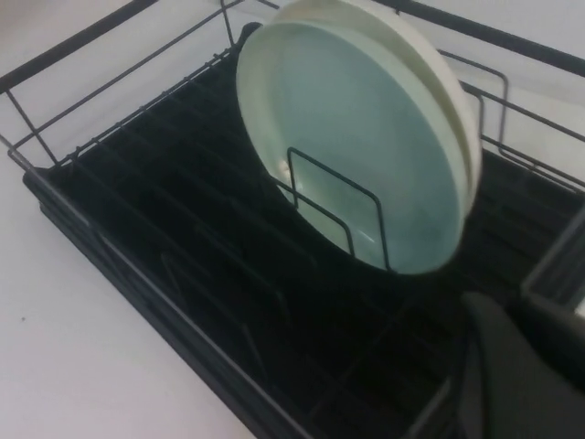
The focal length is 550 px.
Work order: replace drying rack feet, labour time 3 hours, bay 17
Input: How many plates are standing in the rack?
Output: There are two plates in the rack.
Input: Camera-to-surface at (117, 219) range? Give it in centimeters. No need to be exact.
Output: 48 centimeters
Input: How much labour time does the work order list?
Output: The work order lists 3 hours of labour time.
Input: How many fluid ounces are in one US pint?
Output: One US pint is 16 US fluid ounces.
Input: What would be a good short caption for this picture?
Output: Plates upright in a black dish rack
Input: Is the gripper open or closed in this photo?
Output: Can't tell from this view
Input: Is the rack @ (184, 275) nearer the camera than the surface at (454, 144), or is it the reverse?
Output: the surface at (454, 144)
